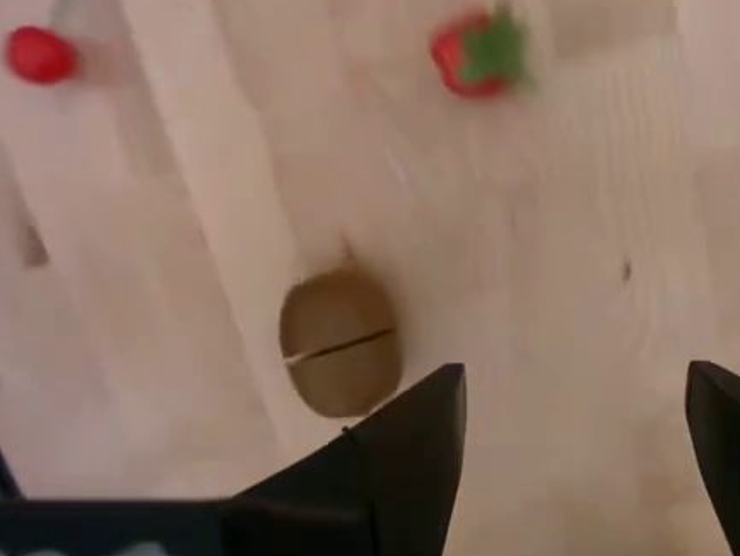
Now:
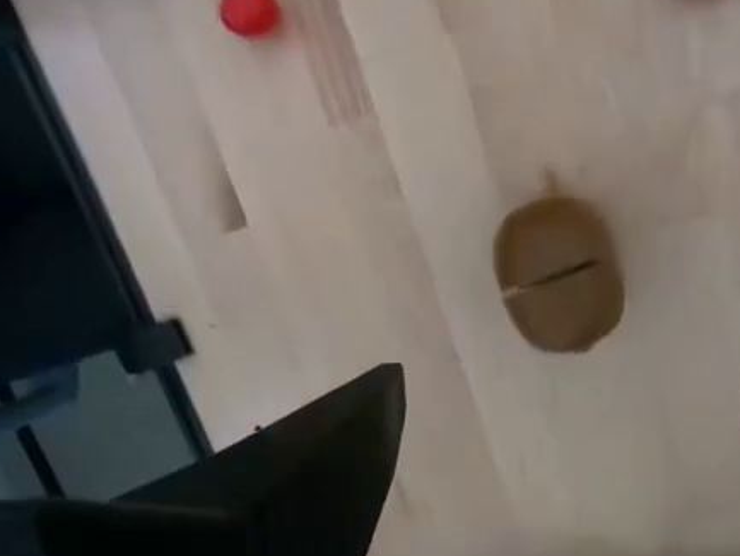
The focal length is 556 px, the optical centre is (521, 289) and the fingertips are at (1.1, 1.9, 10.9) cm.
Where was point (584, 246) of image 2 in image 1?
[363, 319]
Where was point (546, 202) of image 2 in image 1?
[334, 274]
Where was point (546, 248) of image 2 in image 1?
[326, 320]
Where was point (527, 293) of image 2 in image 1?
[308, 362]
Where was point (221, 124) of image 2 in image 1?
[19, 161]
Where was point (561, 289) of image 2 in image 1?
[340, 360]
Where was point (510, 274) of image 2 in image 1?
[292, 343]
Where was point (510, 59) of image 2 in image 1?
[308, 136]
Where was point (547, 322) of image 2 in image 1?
[325, 390]
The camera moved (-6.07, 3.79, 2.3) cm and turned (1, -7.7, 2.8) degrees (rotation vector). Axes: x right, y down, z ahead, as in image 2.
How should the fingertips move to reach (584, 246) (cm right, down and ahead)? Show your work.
In image 1: (363, 319)
Lens distortion: small
Corrected for the turn = (363, 319) rotated by (-1, 7.7, -2.8) degrees = (443, 333)
Shift in x = 443 - 584 = -141 px
Pixels from centre = 443 - 521 = -78 px
Depth = (focal length · move right - pixels from centre · move ahead) / shift = (556 · (-6.07) - (-78) · 2.3) / (-141) = (-3374.92 - (-179.4)) / (-141) = -3195.52 / (-141) = 22.7 cm
Right of the camera = (x - centre x) · depth / focal length = (584 - 521) · 22.7 / 556 = 2.6 cm
Down from the camera = (y - centre y) · depth / focal length = (246 - 289) · 22.7 / 556 = -1.8 cm
Offset = (right, down, depth) - fingertips = (2.6, -1.8, 22.7) - (1.1, 1.9, 10.9) = (1.5, -3.7, 11.8) cm
Between the fingers? no
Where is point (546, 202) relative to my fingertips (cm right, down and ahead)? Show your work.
In image 1: (334, 274)
Lens distortion: small
Corrected for the turn = (334, 274) rotated by (-1, 7.7, -2.8) degrees = (414, 291)
Shift in x = 414 - 546 = -132 px
Pixels from centre = 414 - 521 = -107 px
Depth = (focal length · move right - pixels from centre · move ahead) / shift = (556 · (-6.07) - (-107) · 2.3) / (-132) = (-3374.92 - (-246.1)) / (-132) = -3128.82 / (-132) = 23.7 cm
Right of the camera = (x - centre x) · depth / focal length = (546 - 521) · 23.7 / 556 = 1.1 cm
Down from the camera = (y - centre y) · depth / focal length = (202 - 289) · 23.7 / 556 = -3.7 cm
Offset = (right, down, depth) - fingertips = (1.1, -3.7, 23.7) - (1.1, 1.9, 10.9) = (0.0, -5.6, 12.8) cm
Between the fingers? no
